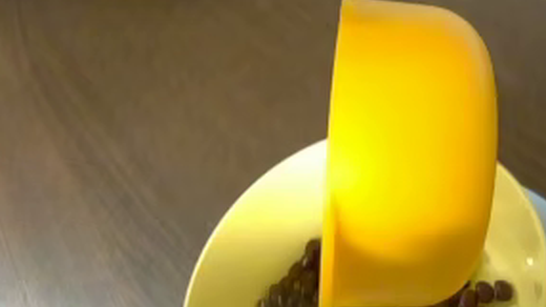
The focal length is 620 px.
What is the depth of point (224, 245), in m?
0.225
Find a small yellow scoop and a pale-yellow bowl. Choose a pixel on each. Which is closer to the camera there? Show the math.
Small yellow scoop: at (411, 103), depth ~ 10.4 cm
Pale-yellow bowl: at (272, 222), depth ~ 23.6 cm
Comparison: 10.4 < 23.6
Closer: small yellow scoop
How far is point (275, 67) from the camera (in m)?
0.406
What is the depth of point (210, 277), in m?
0.219
